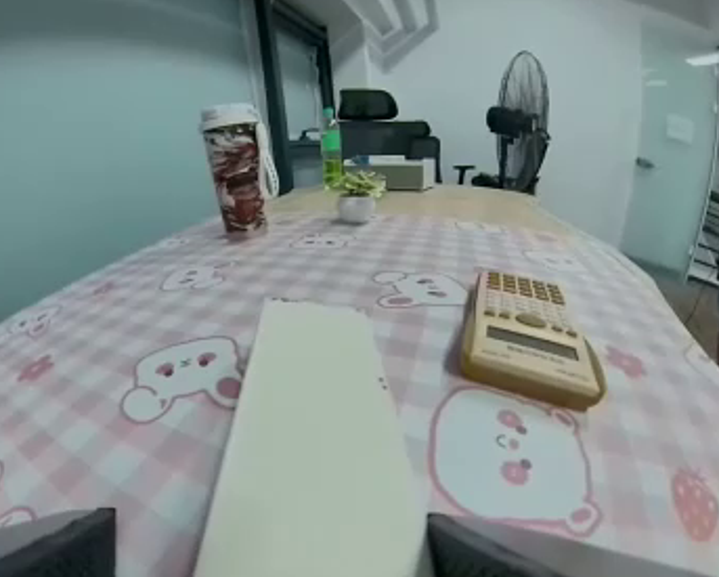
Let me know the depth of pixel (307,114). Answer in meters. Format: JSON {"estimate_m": 1.976}
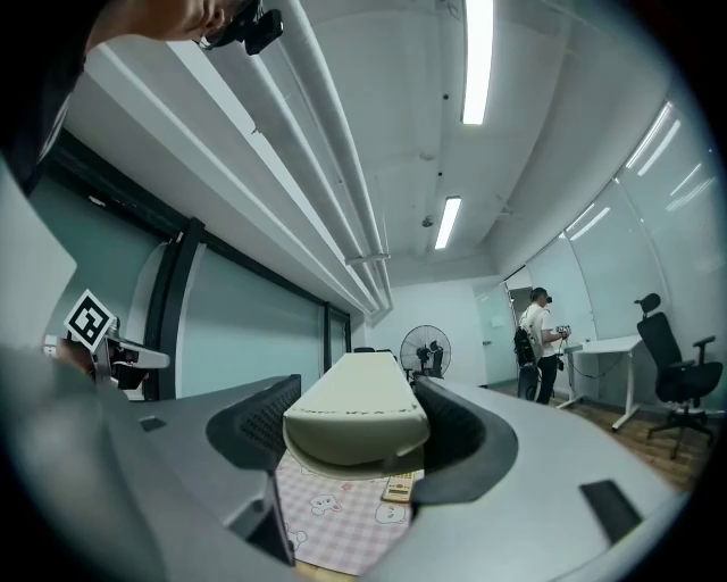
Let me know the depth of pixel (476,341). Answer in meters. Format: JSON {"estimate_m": 3.057}
